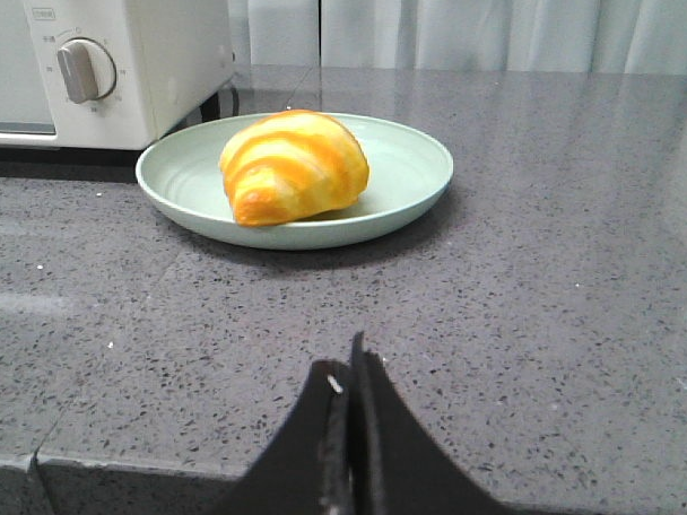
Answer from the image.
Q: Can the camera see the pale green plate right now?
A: yes
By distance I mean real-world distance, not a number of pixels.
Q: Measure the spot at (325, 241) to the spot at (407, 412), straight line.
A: 195 mm
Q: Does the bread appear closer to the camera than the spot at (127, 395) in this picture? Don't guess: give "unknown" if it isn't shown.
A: no
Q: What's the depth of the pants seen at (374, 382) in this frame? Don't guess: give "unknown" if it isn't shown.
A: unknown
